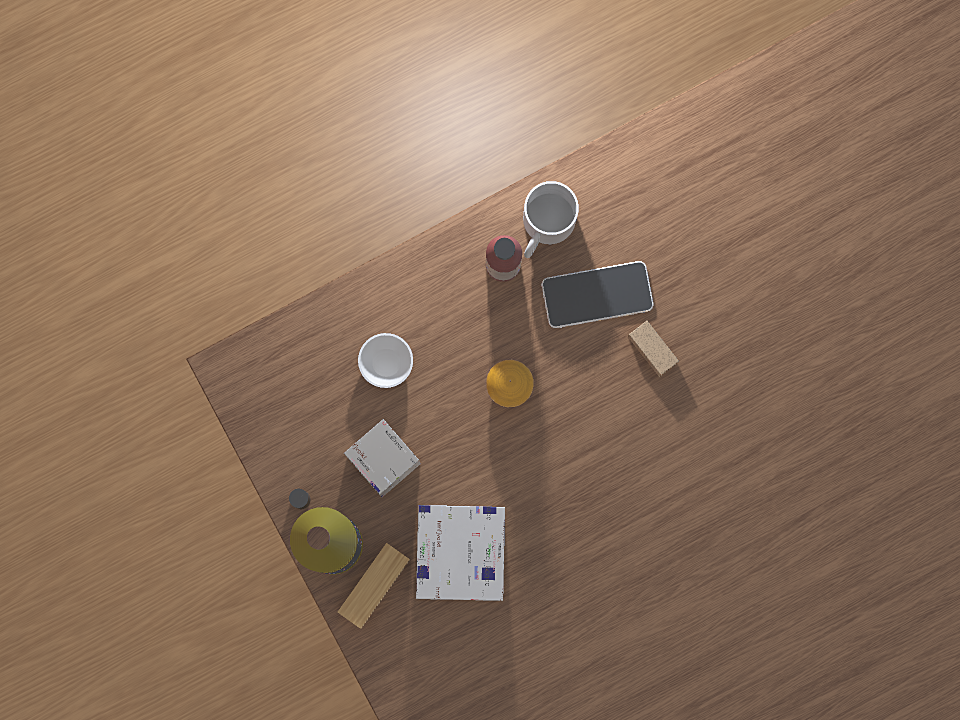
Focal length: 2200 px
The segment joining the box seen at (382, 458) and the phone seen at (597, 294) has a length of 41 cm.
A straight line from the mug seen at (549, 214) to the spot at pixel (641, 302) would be 19 cm long.
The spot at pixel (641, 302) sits 326 cm from the camera.
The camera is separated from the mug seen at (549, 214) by 328 cm.
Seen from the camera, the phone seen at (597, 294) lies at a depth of 326 cm.
